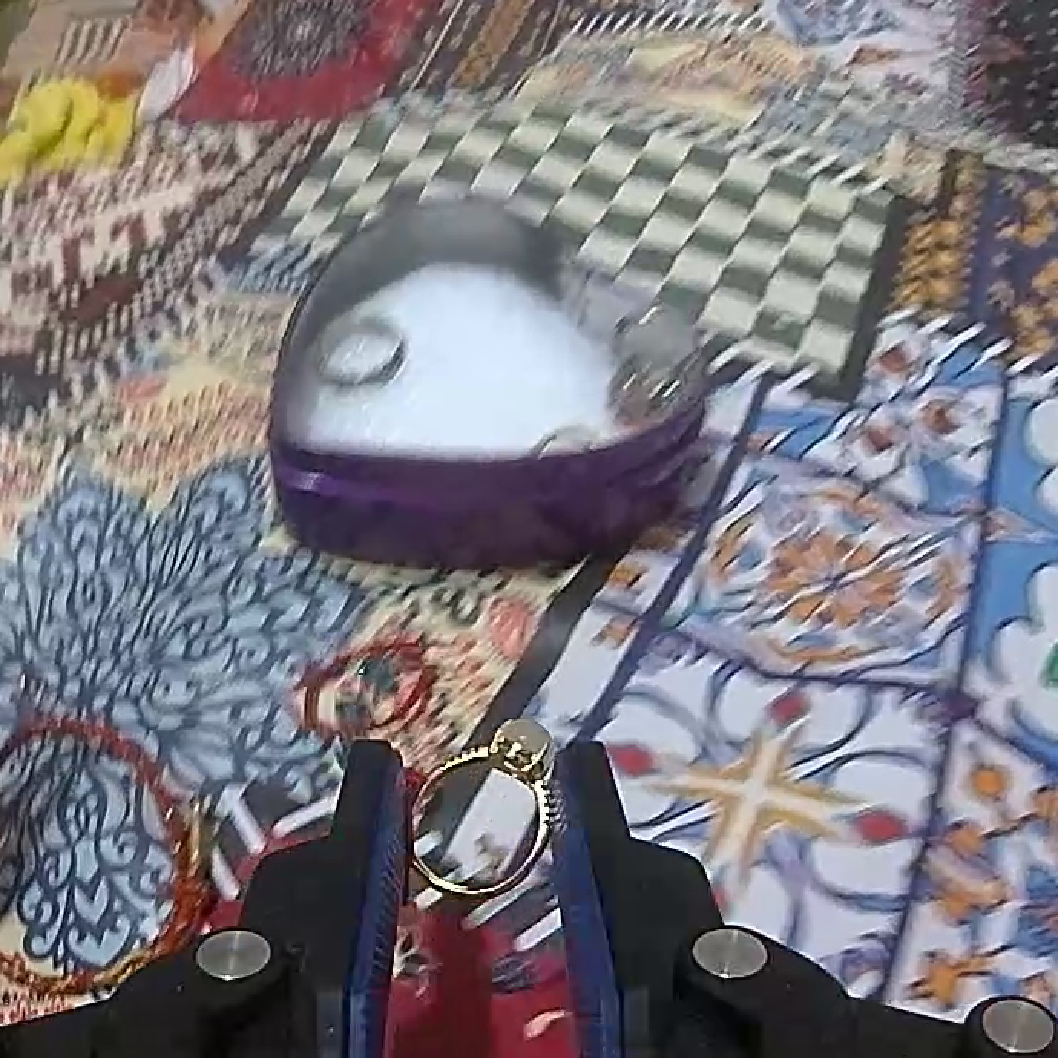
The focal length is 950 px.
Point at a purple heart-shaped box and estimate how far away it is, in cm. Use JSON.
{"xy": [572, 500], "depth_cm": 19.7}
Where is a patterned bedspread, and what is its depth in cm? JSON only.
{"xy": [1032, 652], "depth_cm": 17.8}
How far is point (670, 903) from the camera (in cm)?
8.6
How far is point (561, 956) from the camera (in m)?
0.143
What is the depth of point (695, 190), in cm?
29.3
